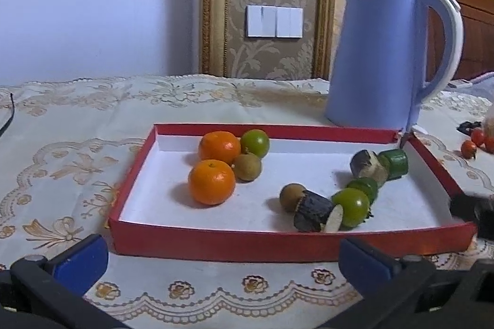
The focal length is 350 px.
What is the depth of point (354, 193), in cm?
28.7
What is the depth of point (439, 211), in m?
0.30
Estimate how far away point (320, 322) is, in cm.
20.7
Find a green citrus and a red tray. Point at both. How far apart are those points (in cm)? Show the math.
Green citrus: at (255, 142), depth ≈ 38.5 cm
Red tray: at (234, 245), depth ≈ 24.6 cm
Gap in the image plane ≈ 8.3 cm
Depth gap = 38.5 - 24.6 = 13.9 cm
Distance = √(gap in the image plane² + depth gap²) = √(8.3² + 13.9²) = 16.2 cm
